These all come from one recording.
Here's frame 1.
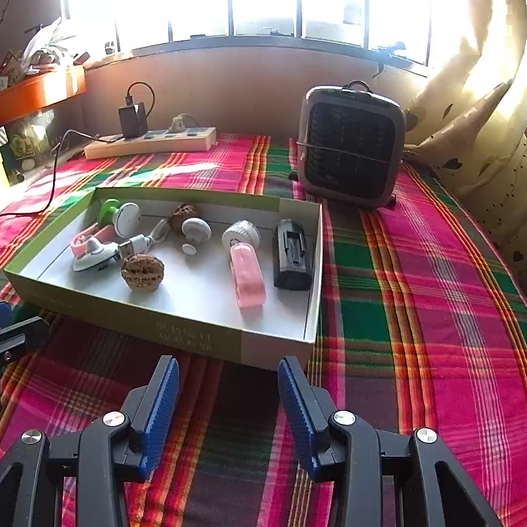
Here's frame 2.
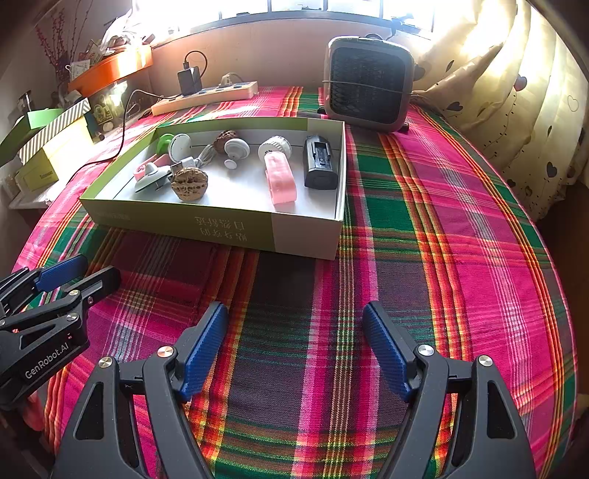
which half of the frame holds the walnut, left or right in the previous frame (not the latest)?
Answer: Left.
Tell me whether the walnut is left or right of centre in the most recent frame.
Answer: Left.
